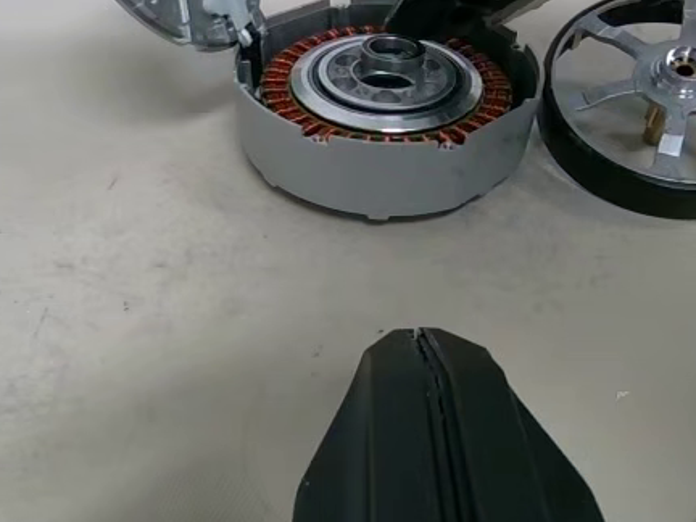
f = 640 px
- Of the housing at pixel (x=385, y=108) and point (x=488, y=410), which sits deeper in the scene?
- The housing at pixel (x=385, y=108)
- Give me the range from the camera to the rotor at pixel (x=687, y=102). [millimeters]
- 184mm
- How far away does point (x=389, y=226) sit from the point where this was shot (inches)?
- 7in
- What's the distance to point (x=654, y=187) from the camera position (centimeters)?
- 18cm
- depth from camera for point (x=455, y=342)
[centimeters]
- 9cm
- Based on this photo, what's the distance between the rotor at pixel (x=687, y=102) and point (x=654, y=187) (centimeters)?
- 3cm
